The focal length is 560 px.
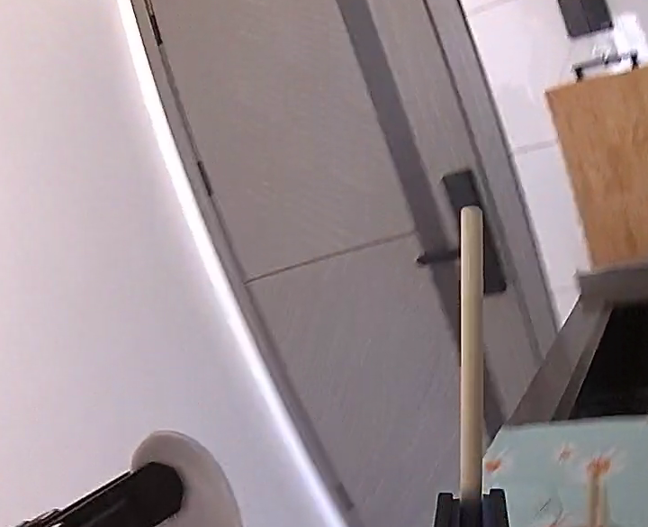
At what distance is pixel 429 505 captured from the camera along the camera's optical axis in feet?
5.02

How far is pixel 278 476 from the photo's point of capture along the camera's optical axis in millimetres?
1695

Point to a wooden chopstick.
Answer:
(470,353)

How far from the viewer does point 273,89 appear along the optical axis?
1353mm

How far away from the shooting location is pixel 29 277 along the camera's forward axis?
1274mm

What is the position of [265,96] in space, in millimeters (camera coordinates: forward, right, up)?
(1372, -165, 425)

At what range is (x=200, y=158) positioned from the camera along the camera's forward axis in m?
1.56

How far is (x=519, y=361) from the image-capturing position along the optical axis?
1187 millimetres

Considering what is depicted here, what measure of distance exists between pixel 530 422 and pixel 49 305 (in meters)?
1.18

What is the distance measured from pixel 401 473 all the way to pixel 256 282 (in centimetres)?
70.7

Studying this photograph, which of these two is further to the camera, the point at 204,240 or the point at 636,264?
the point at 204,240

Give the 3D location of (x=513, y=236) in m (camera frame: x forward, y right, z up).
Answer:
(1.101, 0.387, 0.062)

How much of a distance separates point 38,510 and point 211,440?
1.876ft

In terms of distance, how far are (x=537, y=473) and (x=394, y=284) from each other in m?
0.81

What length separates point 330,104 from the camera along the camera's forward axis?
1272 millimetres

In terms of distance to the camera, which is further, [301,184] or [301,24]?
[301,184]

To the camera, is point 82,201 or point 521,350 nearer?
point 521,350

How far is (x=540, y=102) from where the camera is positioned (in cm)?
97.1
